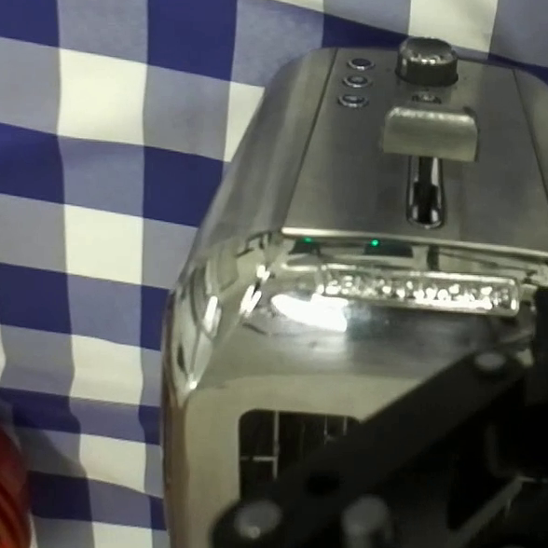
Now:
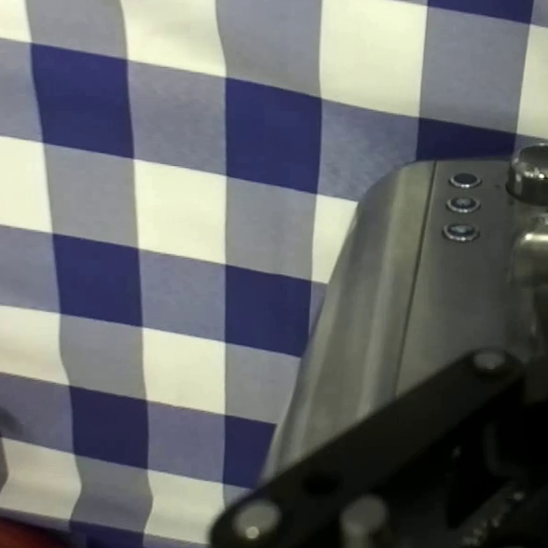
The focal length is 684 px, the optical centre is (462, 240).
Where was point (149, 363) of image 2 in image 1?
[71, 237]
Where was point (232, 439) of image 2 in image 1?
[147, 307]
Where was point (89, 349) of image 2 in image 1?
[13, 227]
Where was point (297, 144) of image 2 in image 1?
[213, 37]
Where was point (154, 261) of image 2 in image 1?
[75, 144]
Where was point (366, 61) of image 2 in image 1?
out of view
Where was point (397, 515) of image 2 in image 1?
on the gripper
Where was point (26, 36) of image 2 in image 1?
out of view
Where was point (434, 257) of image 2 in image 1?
[331, 116]
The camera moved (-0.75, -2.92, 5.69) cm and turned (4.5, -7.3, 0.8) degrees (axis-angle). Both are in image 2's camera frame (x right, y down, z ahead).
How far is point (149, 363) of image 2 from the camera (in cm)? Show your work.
Same point in image 1: (71, 237)
Lens distortion: small
With the camera's turn undone = (71, 237) rotated by (-4.5, 7.3, -0.8) degrees = (179, 294)
Disparity in y = 294 - 363 = -69 px
Pixels from centre = 294 - 240 = 54 px
Depth = (focal length · move down - pixels from centre · move ahead) / disparity = (684 · (-2.92) - 54 · 5.69) / (-69) = (-1997.28 - 307.26) / (-69) = -2304.54 / (-69) = 33.4 cm
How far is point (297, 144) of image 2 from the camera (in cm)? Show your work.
Same point in image 1: (213, 37)
Lens distortion: small
With the camera's turn undone = (213, 37) rotated by (-4.5, 7.3, -0.8) degrees = (309, 103)
Disparity in y = 103 - 144 = -41 px
Pixels from centre = 103 - 240 = -137 px
Depth = (focal length · move down - pixels from centre · move ahead) / disparity = (684 · (-2.92) - (-137) · 5.69) / (-41) = (-1997.28 - (-779.53)) / (-41) = -1217.75 / (-41) = 29.7 cm
